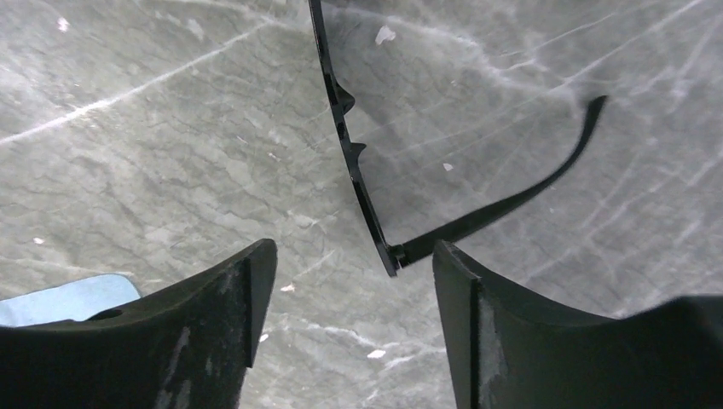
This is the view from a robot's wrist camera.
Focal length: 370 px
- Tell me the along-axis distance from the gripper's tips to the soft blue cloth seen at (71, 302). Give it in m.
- 0.007 meters.
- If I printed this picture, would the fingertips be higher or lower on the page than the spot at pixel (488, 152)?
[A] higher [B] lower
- [B] lower
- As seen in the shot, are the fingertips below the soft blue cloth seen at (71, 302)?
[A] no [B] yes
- [A] no
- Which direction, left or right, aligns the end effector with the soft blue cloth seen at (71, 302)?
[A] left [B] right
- [A] left
